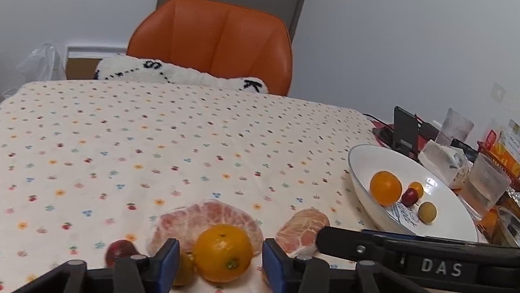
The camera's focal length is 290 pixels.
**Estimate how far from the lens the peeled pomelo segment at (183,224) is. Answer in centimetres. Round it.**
About 21cm

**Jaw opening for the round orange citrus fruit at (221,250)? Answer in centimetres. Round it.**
About 4cm

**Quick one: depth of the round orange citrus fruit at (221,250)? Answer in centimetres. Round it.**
About 17cm

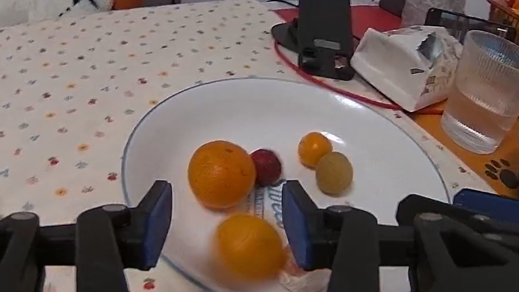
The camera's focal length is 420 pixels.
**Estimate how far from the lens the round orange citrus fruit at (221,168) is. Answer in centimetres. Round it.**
About 24cm

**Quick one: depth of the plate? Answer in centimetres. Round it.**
About 32cm

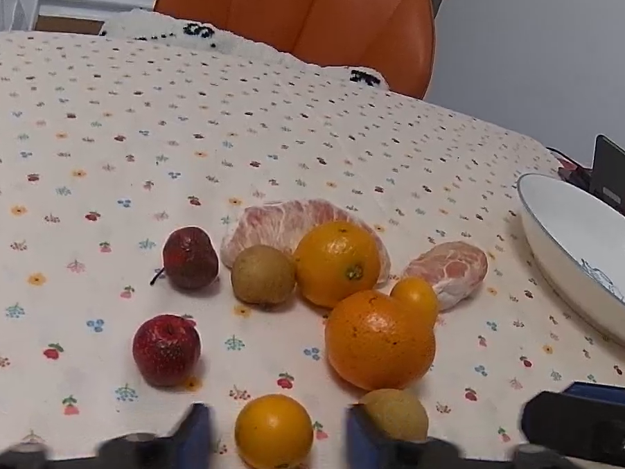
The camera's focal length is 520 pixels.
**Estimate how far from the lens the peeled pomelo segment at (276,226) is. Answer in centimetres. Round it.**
About 25cm

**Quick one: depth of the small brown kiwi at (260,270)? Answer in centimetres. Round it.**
About 22cm

